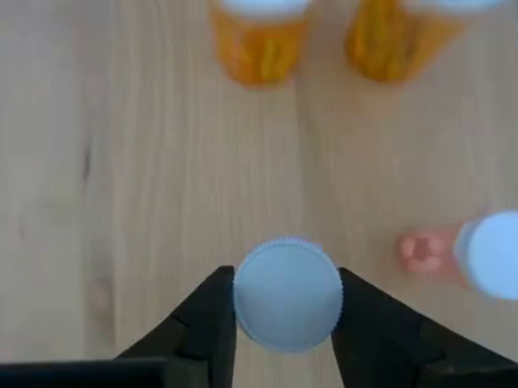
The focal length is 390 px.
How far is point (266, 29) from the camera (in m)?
0.131
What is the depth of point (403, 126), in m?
0.182
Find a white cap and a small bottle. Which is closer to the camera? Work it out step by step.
White cap: at (286, 277), depth ~ 9.2 cm
Small bottle: at (260, 26), depth ~ 12.8 cm
Comparison: 9.2 < 12.8
Answer: white cap
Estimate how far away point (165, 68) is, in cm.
18.1
